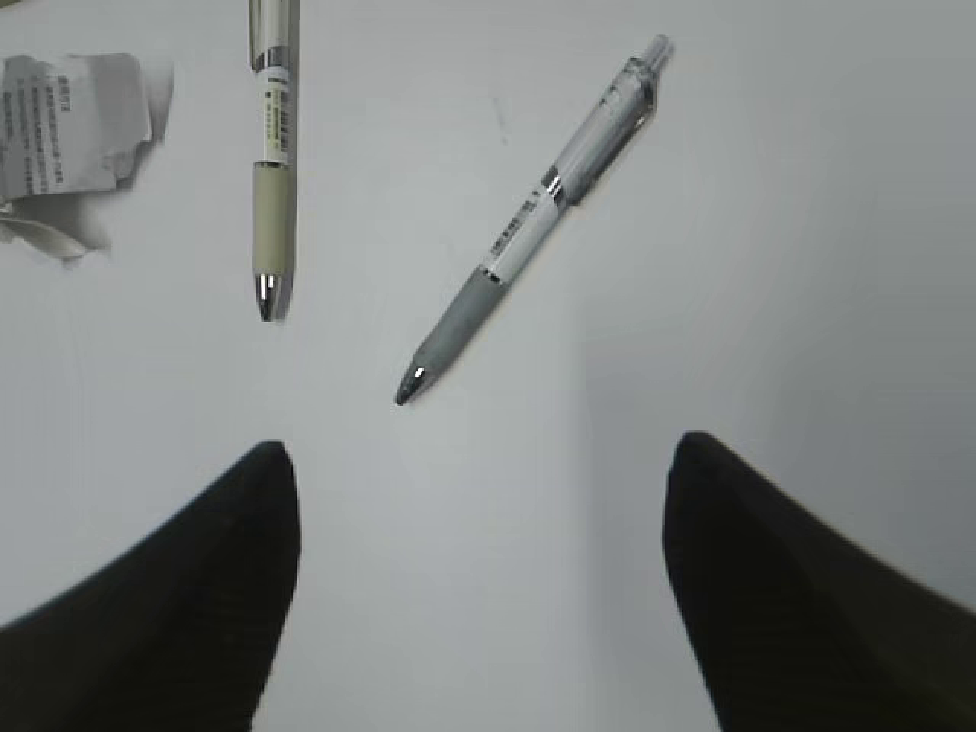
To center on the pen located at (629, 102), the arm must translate right.
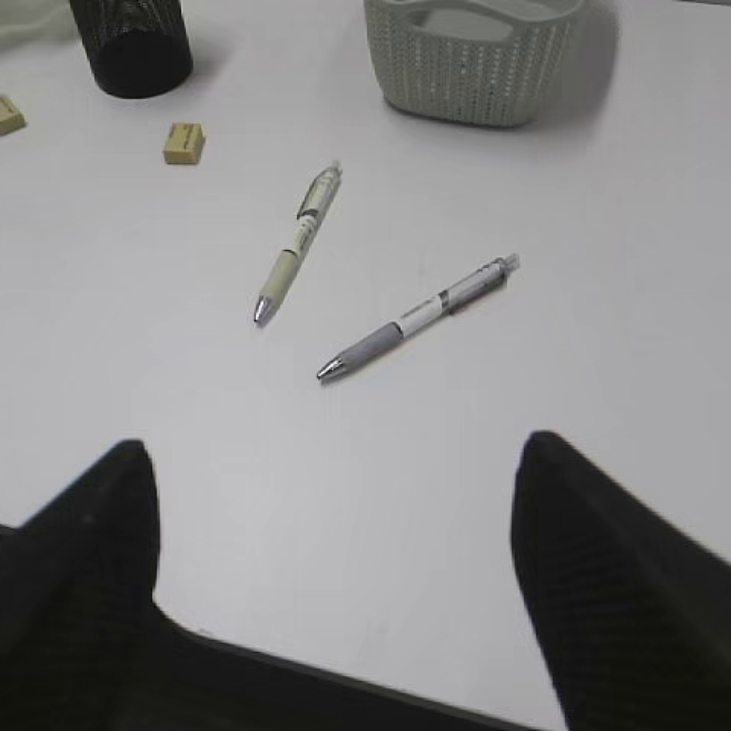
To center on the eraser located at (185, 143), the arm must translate left.
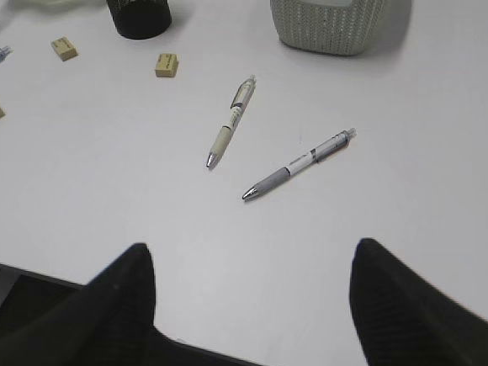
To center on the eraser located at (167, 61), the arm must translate left.
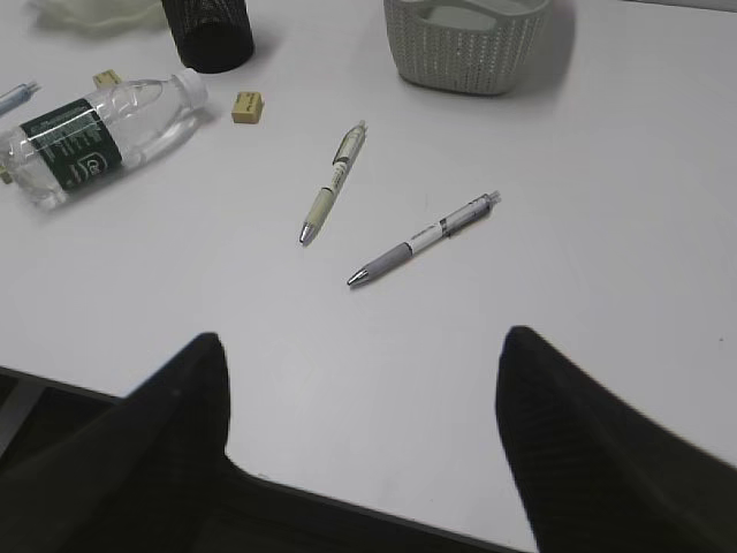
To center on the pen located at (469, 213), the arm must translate right.
